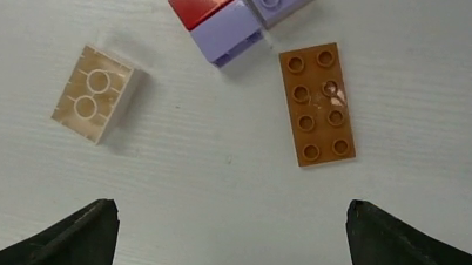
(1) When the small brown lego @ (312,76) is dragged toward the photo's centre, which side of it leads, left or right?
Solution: Left
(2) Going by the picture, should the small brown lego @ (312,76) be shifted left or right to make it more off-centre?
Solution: Right
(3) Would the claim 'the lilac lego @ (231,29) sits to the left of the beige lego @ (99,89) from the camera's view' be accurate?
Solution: No
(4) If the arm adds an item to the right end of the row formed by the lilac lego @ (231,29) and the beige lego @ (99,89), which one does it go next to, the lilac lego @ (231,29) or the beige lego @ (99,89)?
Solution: The lilac lego
